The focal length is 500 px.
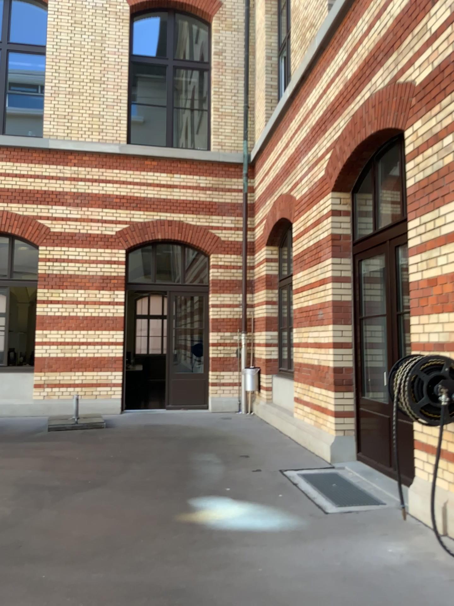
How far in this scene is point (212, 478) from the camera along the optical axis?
490 centimetres

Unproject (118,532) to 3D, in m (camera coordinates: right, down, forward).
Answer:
(-0.79, 1.66, 3.61)

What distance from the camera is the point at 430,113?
3842mm

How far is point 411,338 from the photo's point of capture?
415cm

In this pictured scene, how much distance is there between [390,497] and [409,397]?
4.85ft

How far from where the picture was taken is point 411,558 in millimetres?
3100

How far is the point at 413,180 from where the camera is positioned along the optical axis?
13.3 ft

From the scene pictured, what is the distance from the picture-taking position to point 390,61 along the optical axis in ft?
14.9

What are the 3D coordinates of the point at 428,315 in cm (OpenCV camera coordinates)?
(157, 11, 395)

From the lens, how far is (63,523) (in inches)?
149

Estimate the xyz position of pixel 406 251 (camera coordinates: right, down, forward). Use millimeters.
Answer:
(1485, -418, 4168)

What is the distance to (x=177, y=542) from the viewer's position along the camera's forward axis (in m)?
3.43

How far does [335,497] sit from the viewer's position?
4.30 metres

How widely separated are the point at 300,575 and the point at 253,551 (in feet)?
1.35
